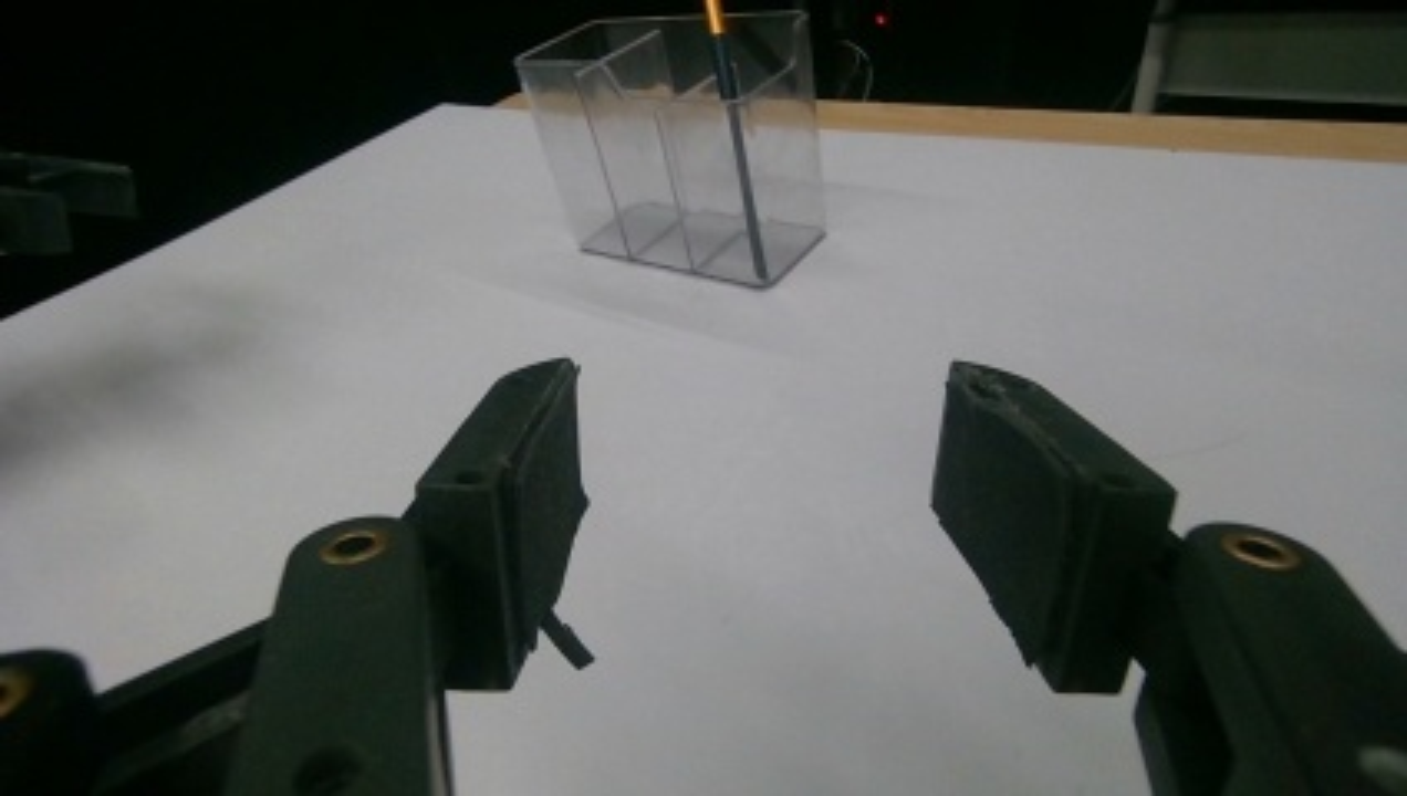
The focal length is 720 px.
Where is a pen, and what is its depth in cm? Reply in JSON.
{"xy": [738, 140], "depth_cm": 28.3}
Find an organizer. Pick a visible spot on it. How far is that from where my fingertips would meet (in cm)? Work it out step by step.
Where the fingertips would meet: pixel (759, 439), depth ≈ 11.2 cm
Organizer: pixel (688, 150), depth ≈ 30.1 cm
Forward = object depth − fingertip depth = 30.1 − 11.2 = 18.9 cm
Right of the fingertips ≈ -1.4 cm
Down from the fingertips ≈ -11.0 cm
Straight-line distance = √(forward² + right² + down²) = √(18.9² + (-1.4)² + (-11.0)²) = 21.9 cm
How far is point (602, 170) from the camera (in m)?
0.341
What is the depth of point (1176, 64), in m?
1.387
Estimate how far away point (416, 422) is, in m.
0.305
